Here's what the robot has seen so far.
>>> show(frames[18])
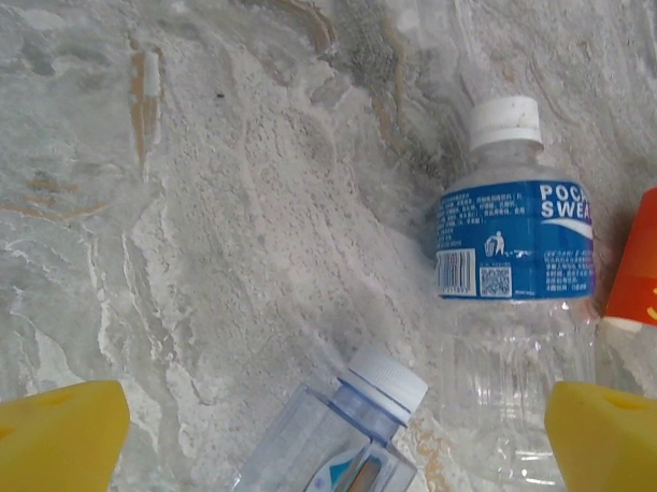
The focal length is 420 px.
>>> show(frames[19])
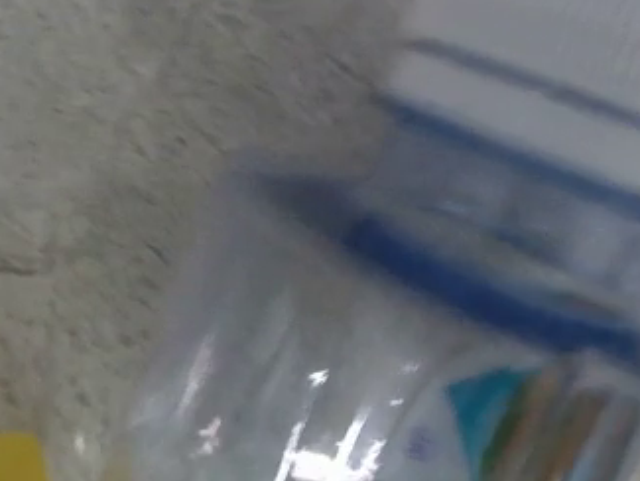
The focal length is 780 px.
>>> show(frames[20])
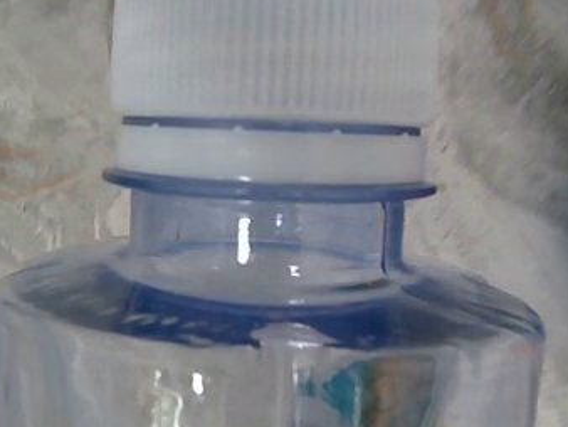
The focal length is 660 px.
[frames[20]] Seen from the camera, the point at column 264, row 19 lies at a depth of 2.7 inches.
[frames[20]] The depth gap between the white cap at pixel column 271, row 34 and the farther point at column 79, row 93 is 4.6 inches.
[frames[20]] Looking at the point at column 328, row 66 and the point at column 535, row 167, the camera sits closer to the point at column 328, row 66.
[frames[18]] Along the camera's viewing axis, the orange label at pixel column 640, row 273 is 8.4 inches out.
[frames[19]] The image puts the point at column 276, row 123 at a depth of 3.7 inches.
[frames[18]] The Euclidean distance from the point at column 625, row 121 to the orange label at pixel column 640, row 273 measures 4.1 inches.
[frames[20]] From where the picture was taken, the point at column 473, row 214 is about 7.7 inches away.
